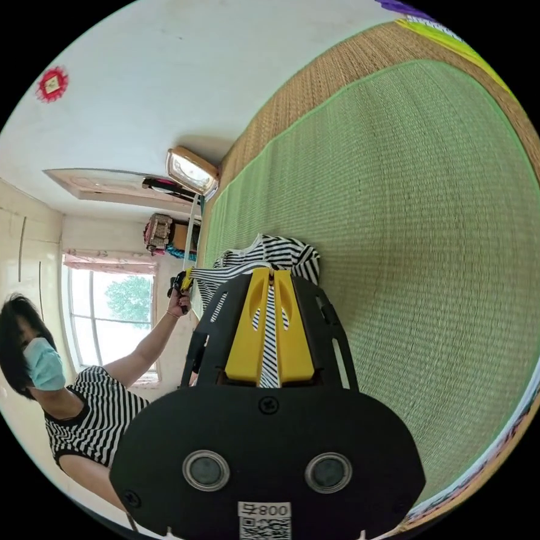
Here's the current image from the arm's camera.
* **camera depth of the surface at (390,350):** 171mm
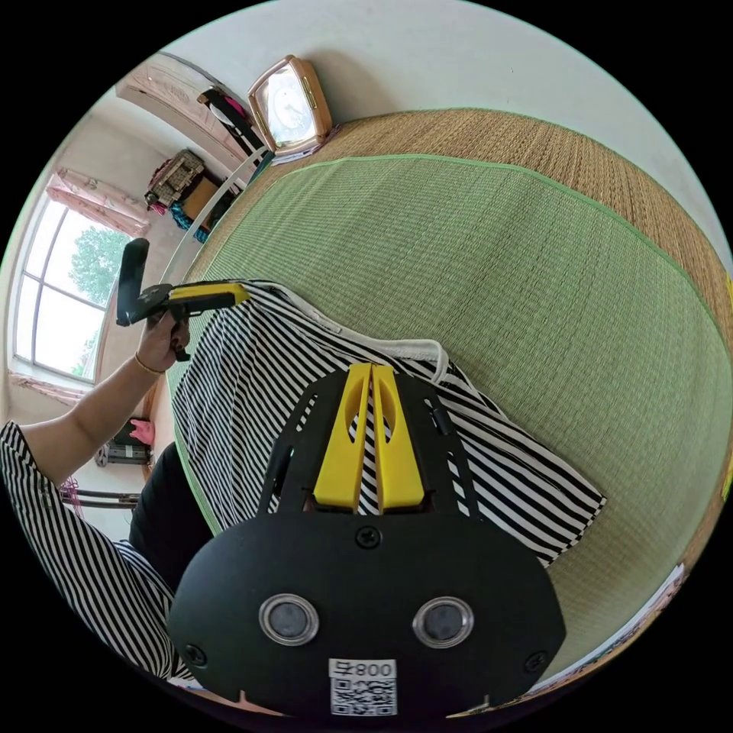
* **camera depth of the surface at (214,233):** 698mm
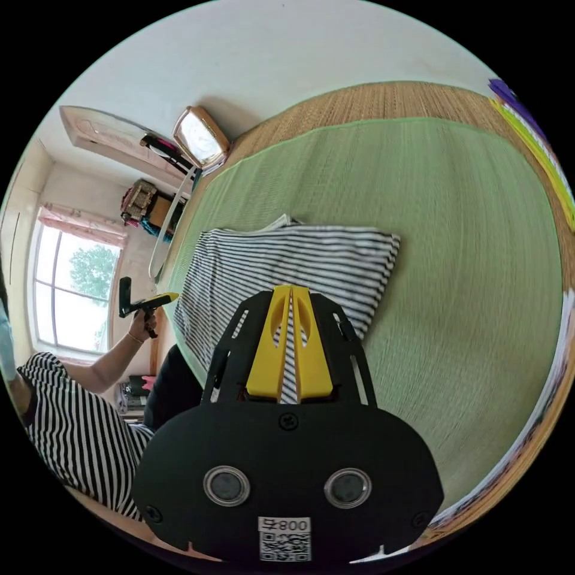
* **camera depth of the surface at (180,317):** 619mm
